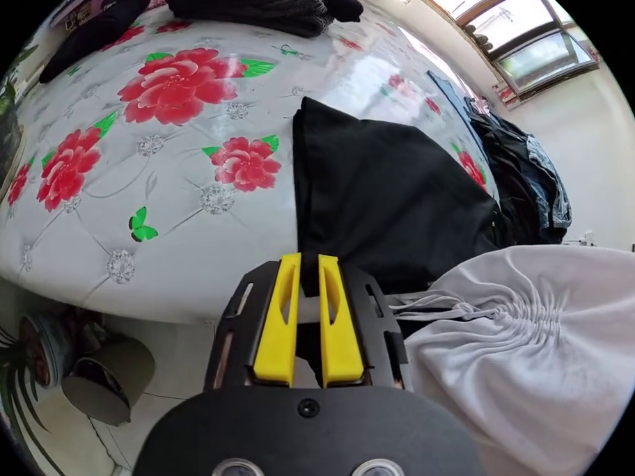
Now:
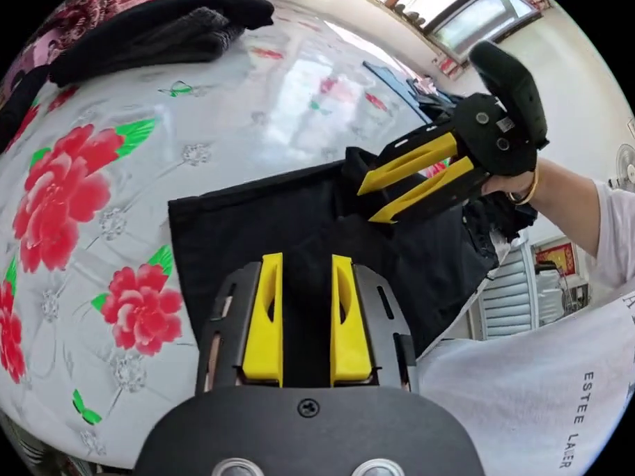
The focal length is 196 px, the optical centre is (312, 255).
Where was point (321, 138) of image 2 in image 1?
[388, 117]
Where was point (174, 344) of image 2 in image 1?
[266, 190]
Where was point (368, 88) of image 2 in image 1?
[429, 95]
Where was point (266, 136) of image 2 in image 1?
[349, 101]
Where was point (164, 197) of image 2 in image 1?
[279, 109]
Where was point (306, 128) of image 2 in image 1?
[377, 105]
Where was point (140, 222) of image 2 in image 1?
[260, 117]
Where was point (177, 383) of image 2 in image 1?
[256, 217]
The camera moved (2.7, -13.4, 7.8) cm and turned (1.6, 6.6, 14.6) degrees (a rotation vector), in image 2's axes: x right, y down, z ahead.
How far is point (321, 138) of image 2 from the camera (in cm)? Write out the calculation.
In image 1: (388, 117)
Lens distortion: too large to triangulate
Estimated depth: about 30.9 cm
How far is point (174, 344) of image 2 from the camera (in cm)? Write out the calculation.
In image 1: (266, 190)
Lens distortion: too large to triangulate
Estimated depth: about 14.3 cm
